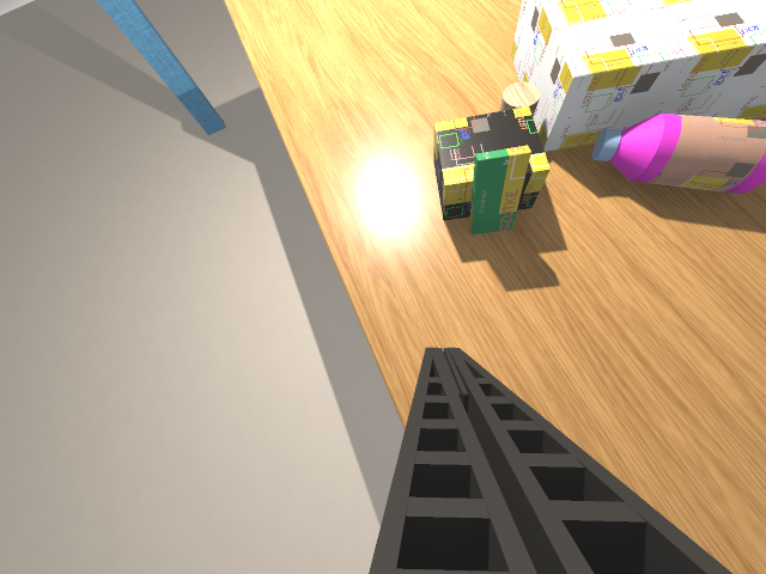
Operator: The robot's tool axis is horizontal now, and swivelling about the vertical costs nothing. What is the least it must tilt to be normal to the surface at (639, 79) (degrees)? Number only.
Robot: 0
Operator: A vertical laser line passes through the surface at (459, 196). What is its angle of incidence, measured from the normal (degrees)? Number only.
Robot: 90
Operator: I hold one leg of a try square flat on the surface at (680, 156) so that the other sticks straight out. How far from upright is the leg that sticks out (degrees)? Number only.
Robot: 53
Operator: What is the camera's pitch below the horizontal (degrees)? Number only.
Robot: 67
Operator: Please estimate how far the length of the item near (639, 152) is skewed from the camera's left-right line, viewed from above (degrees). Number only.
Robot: 17
